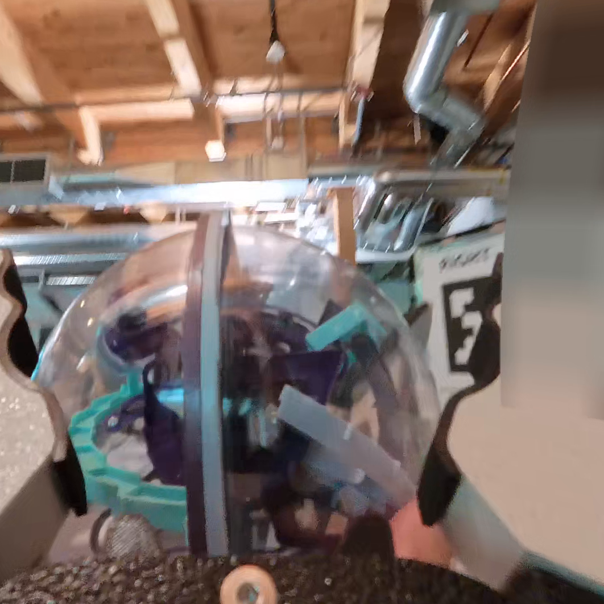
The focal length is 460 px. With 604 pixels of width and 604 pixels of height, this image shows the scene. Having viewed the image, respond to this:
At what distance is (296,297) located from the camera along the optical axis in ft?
0.449

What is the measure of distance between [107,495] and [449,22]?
2745mm

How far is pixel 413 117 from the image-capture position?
446.2cm

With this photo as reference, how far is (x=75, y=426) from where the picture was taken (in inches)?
4.75

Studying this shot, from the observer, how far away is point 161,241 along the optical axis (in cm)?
14.7

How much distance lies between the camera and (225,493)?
0.104 meters

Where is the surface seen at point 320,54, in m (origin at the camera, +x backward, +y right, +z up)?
(-3.542, 0.114, 1.951)

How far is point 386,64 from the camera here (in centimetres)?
370.9

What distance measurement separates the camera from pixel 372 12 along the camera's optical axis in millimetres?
2686

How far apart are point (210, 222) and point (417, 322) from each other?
227 mm

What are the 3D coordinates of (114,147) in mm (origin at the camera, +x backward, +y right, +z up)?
(-4456, -1961, 1607)

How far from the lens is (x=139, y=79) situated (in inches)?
144.91

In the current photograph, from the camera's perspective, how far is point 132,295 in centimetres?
13.2

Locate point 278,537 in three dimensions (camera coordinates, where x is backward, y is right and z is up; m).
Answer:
(-0.113, -0.007, -0.056)
